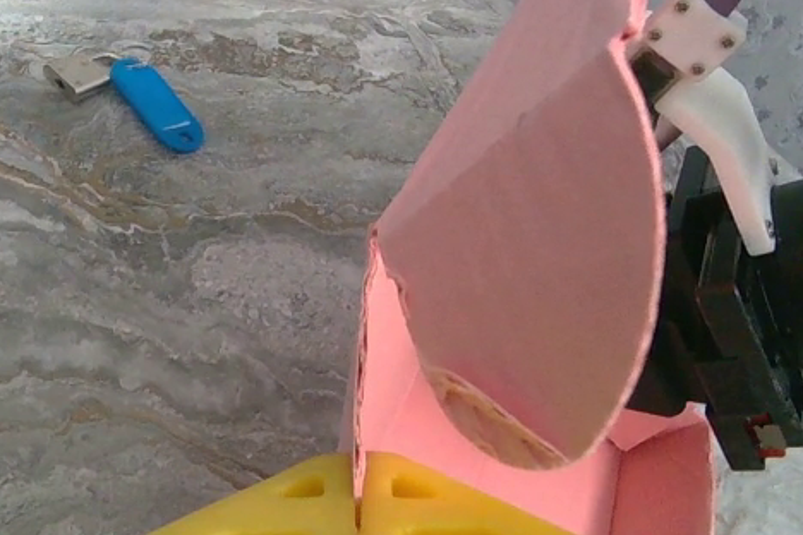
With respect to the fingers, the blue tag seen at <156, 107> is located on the left.
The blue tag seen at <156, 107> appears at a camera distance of twenty-seven centimetres.
